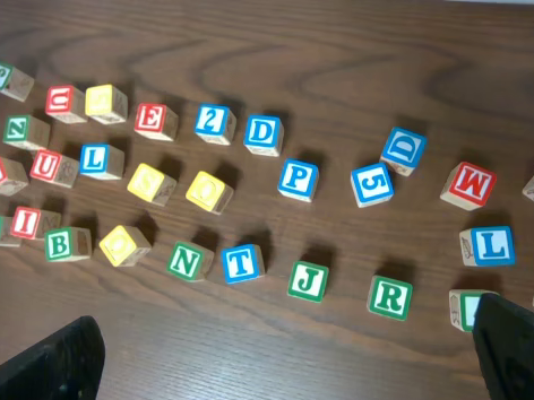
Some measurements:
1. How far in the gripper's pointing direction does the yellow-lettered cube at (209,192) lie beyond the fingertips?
Still 24.2 centimeters.
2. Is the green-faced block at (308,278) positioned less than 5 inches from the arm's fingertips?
no
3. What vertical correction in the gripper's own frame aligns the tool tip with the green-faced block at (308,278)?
Shift 11.8 centimeters down.
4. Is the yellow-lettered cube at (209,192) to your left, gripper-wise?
yes
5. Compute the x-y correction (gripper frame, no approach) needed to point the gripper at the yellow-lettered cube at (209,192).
It's 6.3 centimeters left and 6.3 centimeters down.
